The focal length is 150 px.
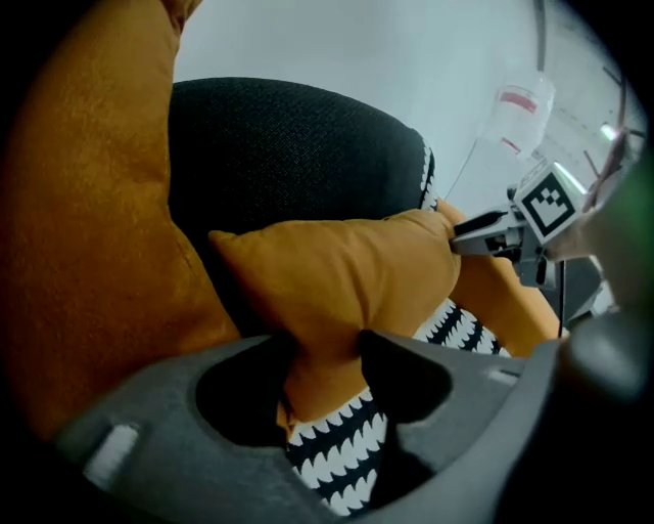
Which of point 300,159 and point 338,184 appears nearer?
point 300,159

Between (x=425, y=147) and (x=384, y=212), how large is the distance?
0.581ft

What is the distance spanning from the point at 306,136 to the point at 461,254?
0.243 metres

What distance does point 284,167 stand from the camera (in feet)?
0.399

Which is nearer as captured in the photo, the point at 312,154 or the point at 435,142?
the point at 312,154

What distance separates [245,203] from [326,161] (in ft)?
0.291

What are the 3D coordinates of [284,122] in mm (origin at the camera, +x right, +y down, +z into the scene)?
(-36, -118, 104)

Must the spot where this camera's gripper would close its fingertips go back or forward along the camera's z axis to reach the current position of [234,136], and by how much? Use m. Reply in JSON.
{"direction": "back", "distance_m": 0.022}

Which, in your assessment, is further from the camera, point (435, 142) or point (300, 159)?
point (435, 142)

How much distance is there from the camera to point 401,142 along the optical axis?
19.0 cm

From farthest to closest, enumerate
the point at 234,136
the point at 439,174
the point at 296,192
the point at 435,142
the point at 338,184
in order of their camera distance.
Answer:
the point at 439,174
the point at 435,142
the point at 338,184
the point at 296,192
the point at 234,136

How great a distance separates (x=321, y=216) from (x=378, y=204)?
0.325 ft

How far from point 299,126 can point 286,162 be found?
37mm

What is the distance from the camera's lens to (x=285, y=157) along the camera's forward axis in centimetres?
11.8

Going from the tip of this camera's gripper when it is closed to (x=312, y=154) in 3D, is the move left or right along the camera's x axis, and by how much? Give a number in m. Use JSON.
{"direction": "left", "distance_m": 0.022}

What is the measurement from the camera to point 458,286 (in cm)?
27.3

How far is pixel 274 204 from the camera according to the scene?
0.131 metres

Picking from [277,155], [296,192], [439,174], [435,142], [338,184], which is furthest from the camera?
[439,174]

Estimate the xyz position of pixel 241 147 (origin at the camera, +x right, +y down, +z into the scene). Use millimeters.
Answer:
(-66, -87, 95)

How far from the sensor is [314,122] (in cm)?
11.7

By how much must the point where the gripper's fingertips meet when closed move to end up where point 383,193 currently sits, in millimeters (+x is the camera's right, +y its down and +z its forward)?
(75, -150, 98)

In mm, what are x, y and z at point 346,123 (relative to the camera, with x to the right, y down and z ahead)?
(22, -148, 134)

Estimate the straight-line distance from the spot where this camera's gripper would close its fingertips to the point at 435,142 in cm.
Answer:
55.0

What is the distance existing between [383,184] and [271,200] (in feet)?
0.522

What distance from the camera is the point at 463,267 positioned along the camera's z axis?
0.255 metres

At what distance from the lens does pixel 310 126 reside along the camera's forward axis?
0.117 m

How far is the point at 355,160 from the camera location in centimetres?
15.8
